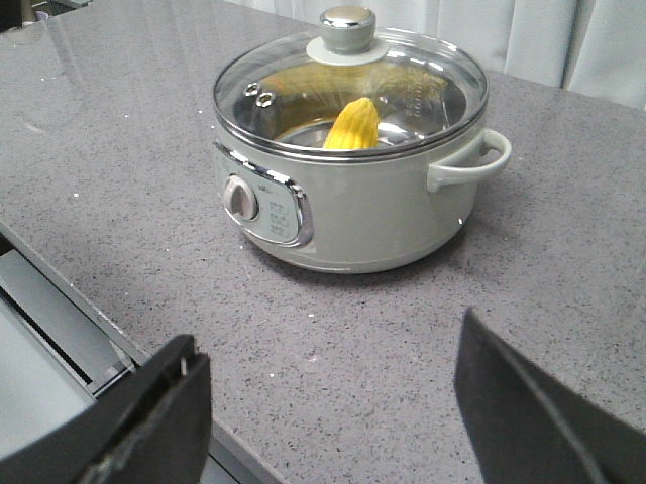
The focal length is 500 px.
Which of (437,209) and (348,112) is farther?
(348,112)

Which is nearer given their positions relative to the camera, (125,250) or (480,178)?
(480,178)

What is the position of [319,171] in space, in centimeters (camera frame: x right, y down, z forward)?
(0.0, -4.2, 35.8)

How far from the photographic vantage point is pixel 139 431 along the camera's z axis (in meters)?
0.080

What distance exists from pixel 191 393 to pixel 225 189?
0.320 meters

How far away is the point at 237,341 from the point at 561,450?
354 mm

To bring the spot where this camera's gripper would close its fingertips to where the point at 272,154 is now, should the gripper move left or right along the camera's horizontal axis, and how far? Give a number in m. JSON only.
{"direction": "left", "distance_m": 0.038}

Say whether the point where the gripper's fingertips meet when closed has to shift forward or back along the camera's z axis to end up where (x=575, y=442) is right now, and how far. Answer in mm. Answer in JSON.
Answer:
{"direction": "back", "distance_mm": 48}

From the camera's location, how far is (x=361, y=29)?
392 mm

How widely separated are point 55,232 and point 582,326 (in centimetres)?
50.5

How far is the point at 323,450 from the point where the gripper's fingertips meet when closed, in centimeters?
24.6

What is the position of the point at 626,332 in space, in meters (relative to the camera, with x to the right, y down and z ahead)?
(0.240, 0.080, 0.393)

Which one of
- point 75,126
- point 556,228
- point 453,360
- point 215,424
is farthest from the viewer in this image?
point 75,126

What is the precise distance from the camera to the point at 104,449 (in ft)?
0.230

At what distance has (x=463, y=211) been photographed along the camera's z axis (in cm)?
43.3

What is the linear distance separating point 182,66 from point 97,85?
0.136 meters

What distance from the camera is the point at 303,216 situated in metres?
0.380

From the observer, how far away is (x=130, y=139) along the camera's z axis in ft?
2.157

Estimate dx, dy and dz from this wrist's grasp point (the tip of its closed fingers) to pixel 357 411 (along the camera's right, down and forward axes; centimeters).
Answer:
(2.4, 9.6, 23.6)

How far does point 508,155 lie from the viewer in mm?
367

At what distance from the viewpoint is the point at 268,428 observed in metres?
0.347

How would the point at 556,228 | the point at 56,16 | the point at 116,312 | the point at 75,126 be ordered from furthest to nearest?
the point at 56,16 → the point at 75,126 → the point at 556,228 → the point at 116,312

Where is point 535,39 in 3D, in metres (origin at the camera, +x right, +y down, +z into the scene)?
(0.294, -0.260, 0.685)

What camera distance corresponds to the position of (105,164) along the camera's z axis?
0.614m

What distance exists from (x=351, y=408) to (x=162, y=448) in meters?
0.285

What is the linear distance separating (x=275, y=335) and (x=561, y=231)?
0.293 m

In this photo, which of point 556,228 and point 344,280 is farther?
point 556,228
